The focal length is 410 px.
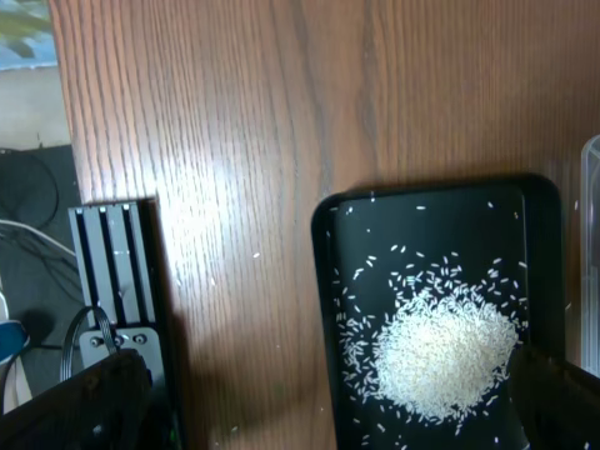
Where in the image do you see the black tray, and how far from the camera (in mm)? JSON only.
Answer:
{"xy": [346, 250], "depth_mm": 347}

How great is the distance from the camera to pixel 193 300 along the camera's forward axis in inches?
14.55

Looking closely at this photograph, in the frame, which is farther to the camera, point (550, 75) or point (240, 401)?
point (240, 401)

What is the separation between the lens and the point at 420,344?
1.155 ft

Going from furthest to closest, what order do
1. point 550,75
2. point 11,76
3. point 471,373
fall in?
point 11,76 > point 471,373 > point 550,75

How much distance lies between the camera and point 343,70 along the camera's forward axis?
330 millimetres

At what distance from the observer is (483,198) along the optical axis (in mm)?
331

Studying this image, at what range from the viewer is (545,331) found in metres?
0.332

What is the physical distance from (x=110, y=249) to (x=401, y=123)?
0.266 m

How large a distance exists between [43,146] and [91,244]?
121.6 cm

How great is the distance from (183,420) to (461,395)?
25.5 centimetres

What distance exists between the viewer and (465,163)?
1.089 feet

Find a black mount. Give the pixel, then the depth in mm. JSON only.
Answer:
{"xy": [121, 288], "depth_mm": 354}

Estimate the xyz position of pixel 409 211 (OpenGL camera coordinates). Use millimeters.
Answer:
(93, 11, -338)

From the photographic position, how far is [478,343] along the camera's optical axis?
1.140 feet

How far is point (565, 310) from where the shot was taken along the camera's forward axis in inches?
13.38

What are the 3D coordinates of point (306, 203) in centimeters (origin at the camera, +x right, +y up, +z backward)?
(0.7, 1.9, -34.9)

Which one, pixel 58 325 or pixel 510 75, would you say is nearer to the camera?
pixel 510 75

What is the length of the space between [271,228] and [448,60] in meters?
0.201
